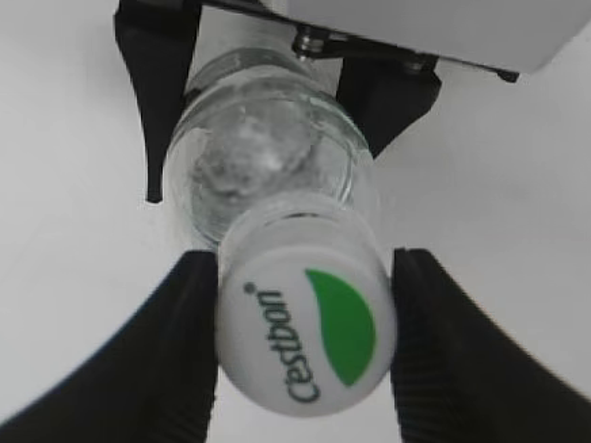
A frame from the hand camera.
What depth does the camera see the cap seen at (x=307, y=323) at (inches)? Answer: Around 4.2 inches
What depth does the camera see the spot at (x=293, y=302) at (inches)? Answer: Around 4.2 inches
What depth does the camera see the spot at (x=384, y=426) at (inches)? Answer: Around 13.6 inches
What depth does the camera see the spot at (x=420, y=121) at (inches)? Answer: Around 11.6 inches
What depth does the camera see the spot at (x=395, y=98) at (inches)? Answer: Around 8.3 inches
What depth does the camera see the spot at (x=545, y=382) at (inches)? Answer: Around 3.1 inches
